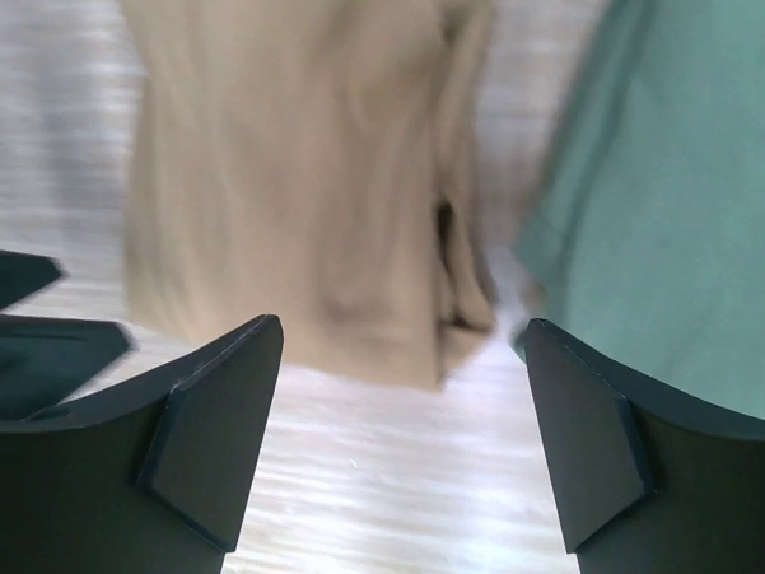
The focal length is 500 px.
1. Project the fingertip-to-green cloth located at <666, 243> vector onto the approach axis: how long is it? Give it in m.
0.033 m
2. Check whether the end effector's approach axis comes within 0.048 m of the green cloth located at <666, 243>.
nope
